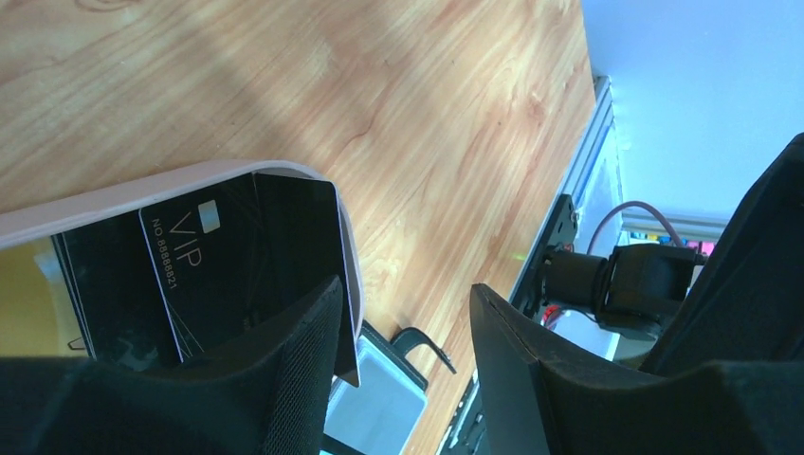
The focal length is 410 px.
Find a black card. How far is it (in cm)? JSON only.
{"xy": [202, 227], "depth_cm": 14.8}
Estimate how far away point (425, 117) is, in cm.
27.0
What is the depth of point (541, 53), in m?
0.393
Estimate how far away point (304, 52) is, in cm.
19.3
